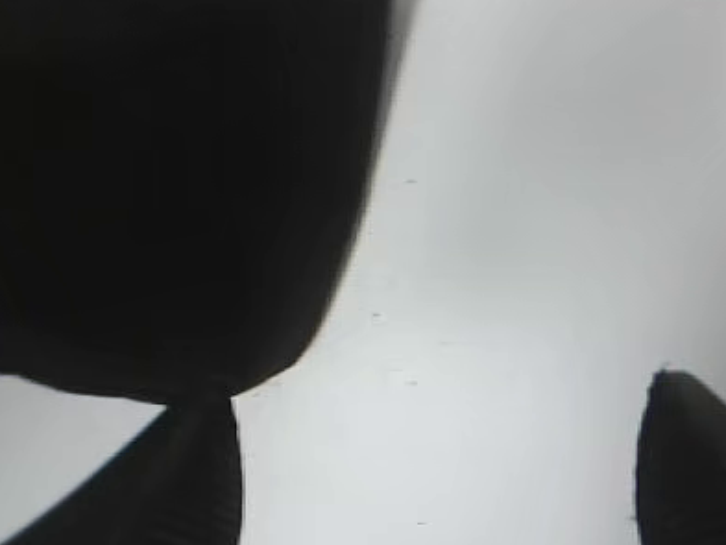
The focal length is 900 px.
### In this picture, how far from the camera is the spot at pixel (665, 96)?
31.7 cm

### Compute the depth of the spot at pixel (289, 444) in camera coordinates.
37.5 cm

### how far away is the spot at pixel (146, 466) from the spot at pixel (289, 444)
28.3 cm

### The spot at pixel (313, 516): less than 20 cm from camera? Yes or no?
no

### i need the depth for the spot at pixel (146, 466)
9.6 cm

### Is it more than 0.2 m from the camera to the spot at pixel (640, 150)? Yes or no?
yes

